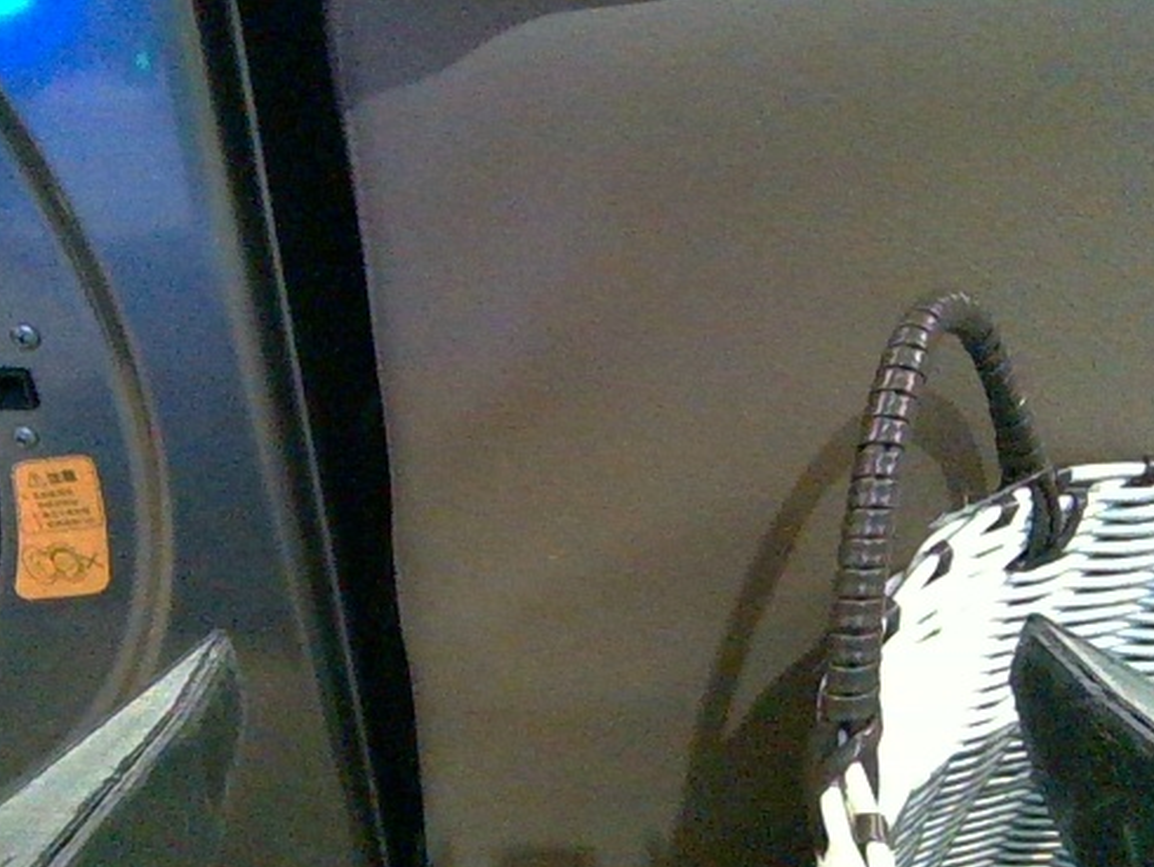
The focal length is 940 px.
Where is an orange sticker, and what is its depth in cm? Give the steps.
Location: (64, 528)
Endpoints: (18, 528), (108, 526)
Span in the image = √((108 - 18)² + (528 - 526)²) = 90 px
True span ≈ 3.3 cm
Distance from the camera = focal length · true span / span in the image = 940 · 3.3 / 90 = 34.5 cm
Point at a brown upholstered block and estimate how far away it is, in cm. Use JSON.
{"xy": [717, 333], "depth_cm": 29.8}
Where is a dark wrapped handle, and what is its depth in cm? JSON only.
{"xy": [881, 500], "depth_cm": 19.3}
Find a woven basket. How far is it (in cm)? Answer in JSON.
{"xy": [976, 639], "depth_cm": 29.2}
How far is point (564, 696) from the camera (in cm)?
36.7
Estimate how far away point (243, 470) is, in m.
0.311
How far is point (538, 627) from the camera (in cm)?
35.4
